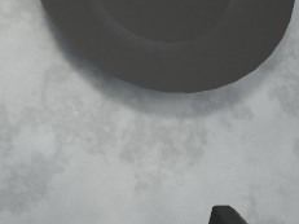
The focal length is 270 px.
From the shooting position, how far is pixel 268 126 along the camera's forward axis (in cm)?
21.0

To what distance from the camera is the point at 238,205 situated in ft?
0.61

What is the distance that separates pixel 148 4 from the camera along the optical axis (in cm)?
20.1

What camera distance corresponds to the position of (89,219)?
149 millimetres

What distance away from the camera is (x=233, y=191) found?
186 mm

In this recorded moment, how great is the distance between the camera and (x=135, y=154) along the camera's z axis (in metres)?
0.17

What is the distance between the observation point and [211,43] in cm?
20.3

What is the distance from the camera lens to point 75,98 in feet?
0.55

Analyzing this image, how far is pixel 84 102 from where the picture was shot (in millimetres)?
169
